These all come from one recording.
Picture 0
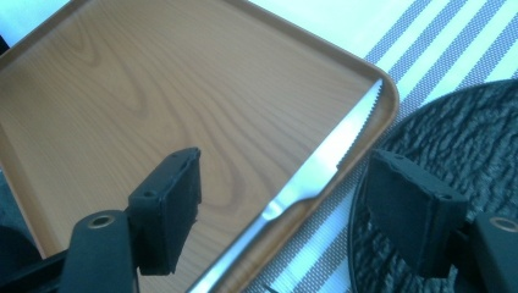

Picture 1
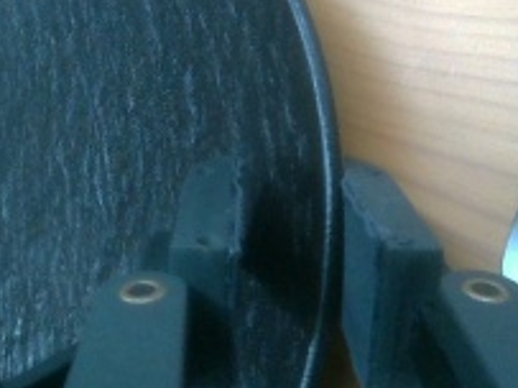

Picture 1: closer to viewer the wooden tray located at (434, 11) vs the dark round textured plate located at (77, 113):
the wooden tray
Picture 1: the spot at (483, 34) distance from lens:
11 centimeters
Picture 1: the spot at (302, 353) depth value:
8 centimeters
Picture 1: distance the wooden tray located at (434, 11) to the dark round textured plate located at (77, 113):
10 centimeters
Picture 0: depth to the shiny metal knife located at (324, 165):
18 centimeters
